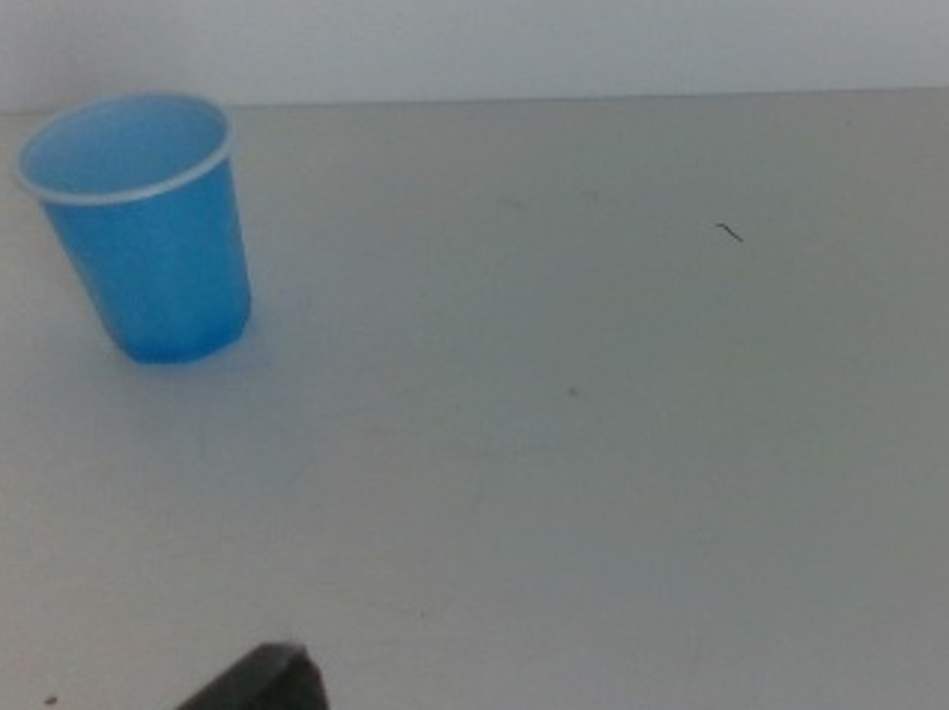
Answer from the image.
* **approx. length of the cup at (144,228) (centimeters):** 9
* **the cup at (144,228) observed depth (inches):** 18
